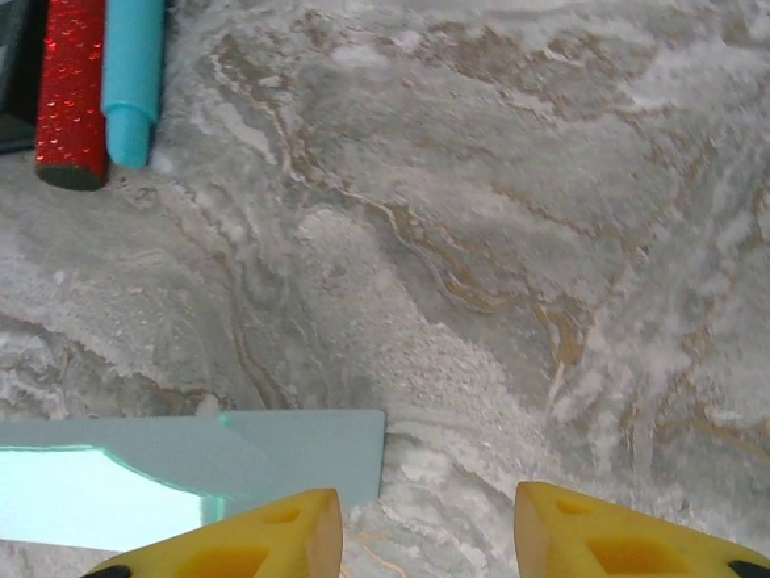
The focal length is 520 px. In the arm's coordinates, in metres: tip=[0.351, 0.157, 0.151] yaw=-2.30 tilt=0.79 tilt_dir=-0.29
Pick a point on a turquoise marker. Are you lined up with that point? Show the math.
Turquoise marker: at (133, 20)
Spot straight below the gripper: (553, 474)
Offset right in the picture: about -0.244 m
Offset up in the picture: about 0.290 m
Picture right, in the arm's axes = (cos(yaw), sin(yaw)) = (cos(-2.30), sin(-2.30)) = (-0.666, -0.746)
Picture up, in the arm's axes = (-sin(yaw), cos(yaw)) = (0.746, -0.666)
Move = offset right * picture right + offset up * picture up = -0.244 * (-0.666, -0.746) + 0.290 * (0.746, -0.666) = (0.379, -0.011) m
Goal = tip + move = (0.351, 0.157) + (0.379, -0.011) = (0.730, 0.146) m
Distance to move = sqrt(0.379^2 + (-0.011)^2) = 0.379 m
Lined up (within 0.02 m)? 0.379 >= 0.02, so no
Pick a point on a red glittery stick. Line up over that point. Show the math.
Red glittery stick: at (71, 156)
Spot straight below the gripper: (553, 474)
Offset right in the picture: about -0.290 m
Offset up in the picture: about 0.202 m
Picture right, in the arm's axes = (cos(yaw), sin(yaw)) = (cos(-2.30), sin(-2.30)) = (-0.666, -0.746)
Picture up, in the arm's axes = (-sin(yaw), cos(yaw)) = (0.746, -0.666)
Move = offset right * picture right + offset up * picture up = -0.290 * (-0.666, -0.746) + 0.202 * (0.746, -0.666) = (0.344, 0.082) m
Goal = tip + move = (0.351, 0.157) + (0.344, 0.082) = (0.695, 0.239) m
Distance to move = sqrt(0.344^2 + 0.082^2) = 0.354 m
Lined up to begin with (within 0.02 m)? 0.354 >= 0.02, so no
